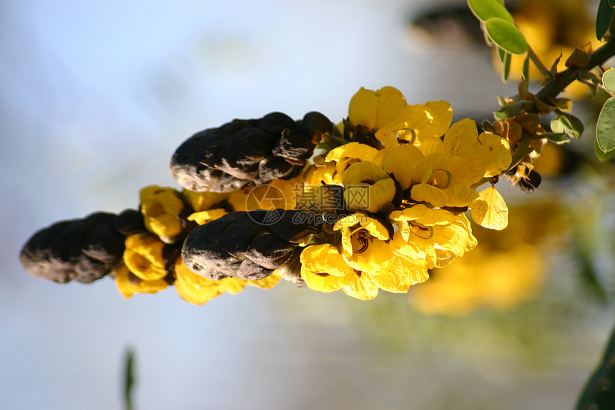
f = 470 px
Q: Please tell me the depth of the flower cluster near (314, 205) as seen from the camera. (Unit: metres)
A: It's 0.160 metres away.
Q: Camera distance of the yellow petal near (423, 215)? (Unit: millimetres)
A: Depth: 143 millimetres.
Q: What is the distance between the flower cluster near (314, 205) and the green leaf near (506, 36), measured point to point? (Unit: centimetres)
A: About 10.4 centimetres.
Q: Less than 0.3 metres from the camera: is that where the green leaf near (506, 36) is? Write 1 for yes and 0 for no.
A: 1
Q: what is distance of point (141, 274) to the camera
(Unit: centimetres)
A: 19.2 centimetres from the camera.
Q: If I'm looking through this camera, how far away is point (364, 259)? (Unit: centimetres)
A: Estimated at 14.8 centimetres.
